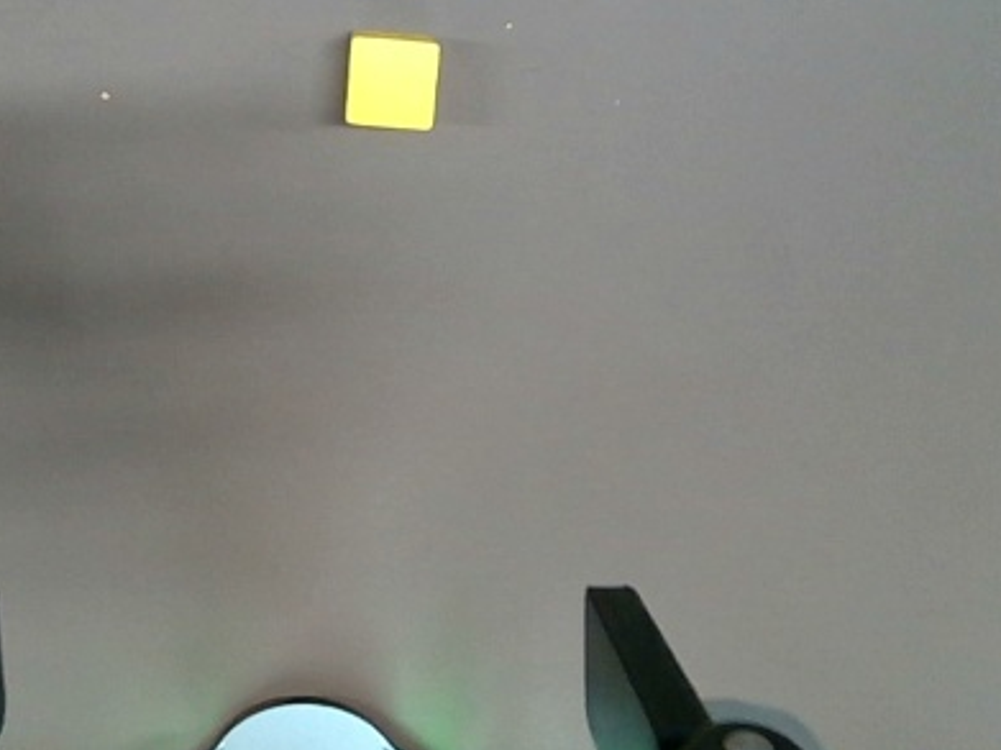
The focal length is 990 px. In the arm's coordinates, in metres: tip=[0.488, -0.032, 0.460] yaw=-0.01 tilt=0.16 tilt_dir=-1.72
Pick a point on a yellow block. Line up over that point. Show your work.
Yellow block: at (390, 65)
Spot straight below the gripper: (350, 135)
Error right in the picture ≈ 0.025 m
Error up in the picture ≈ 0.047 m
Picture right, in the arm's axes = (cos(yaw), sin(yaw)) = (cos(-0.01), sin(-0.01)) = (1.000, -0.010)
Picture up, in the arm's axes = (-sin(yaw), cos(yaw)) = (0.010, 1.000)
Move = error right × picture right + error up × picture up = 0.025 × (1.000, -0.010) + 0.047 × (0.010, 1.000) = (0.025, 0.047) m
New position = tip + move = (0.488, -0.032) + (0.025, 0.047) = (0.513, 0.015) m
Length of the move = √(0.025² + 0.047²) = 0.053 m
Lined up already (within 0.02 m)? 0.053 ≥ 0.02, so no
